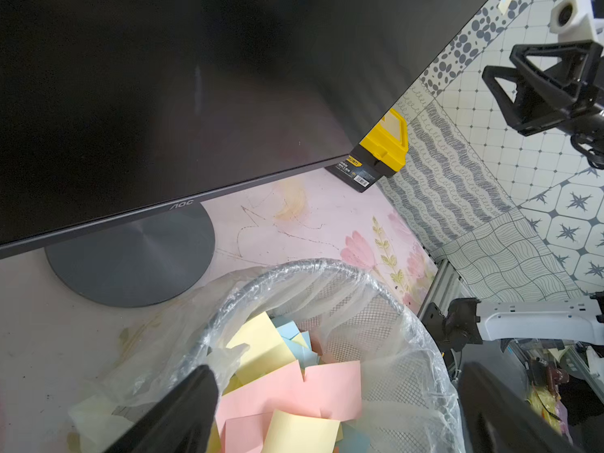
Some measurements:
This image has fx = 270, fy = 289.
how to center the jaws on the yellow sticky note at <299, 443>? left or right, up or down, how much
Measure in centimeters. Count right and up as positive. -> [-3.4, -17.4]
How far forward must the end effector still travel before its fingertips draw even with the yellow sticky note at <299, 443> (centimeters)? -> 6.8
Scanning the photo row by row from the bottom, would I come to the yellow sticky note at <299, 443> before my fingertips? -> yes
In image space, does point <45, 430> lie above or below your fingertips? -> below
